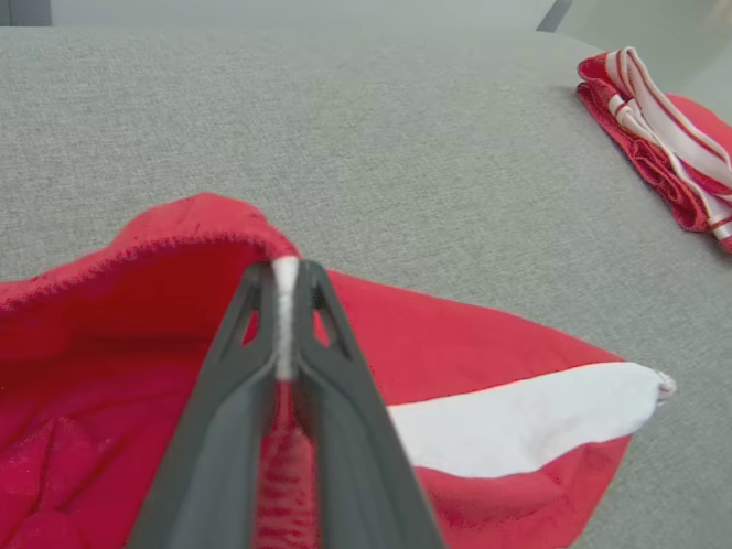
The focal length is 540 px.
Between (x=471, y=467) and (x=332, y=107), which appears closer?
(x=471, y=467)

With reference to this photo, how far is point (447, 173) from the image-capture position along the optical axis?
338 mm

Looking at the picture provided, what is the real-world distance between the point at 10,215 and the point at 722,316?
1.328 feet

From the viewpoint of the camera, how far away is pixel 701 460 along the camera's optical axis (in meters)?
0.292

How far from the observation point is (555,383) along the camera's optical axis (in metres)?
0.258

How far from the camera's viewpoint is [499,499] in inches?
8.39

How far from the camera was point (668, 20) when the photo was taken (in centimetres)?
225.3

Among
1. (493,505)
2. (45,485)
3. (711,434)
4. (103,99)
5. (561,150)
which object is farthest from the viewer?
(561,150)

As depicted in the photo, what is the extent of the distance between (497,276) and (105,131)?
21.8 centimetres

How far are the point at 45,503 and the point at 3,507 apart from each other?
0.012m

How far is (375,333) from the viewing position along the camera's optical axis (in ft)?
0.790

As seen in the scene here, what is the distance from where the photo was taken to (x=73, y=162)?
0.767 ft

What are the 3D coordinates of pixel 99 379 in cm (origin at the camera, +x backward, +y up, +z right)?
(-16.0, -3.4, -8.4)

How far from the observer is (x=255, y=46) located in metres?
0.367

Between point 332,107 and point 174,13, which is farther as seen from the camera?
point 174,13

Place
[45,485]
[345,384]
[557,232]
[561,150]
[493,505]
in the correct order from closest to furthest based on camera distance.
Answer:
[345,384] → [45,485] → [493,505] → [557,232] → [561,150]

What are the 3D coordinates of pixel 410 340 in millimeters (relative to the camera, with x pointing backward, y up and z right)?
(-247, -28, 19)

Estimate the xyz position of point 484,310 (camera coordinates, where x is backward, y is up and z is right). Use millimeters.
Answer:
(-272, -16, 56)

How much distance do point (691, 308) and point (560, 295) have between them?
0.334 ft

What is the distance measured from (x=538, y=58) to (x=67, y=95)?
1.365 feet

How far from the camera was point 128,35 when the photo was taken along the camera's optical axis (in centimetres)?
32.5

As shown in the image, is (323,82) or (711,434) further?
(323,82)

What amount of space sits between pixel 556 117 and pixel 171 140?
1.012ft
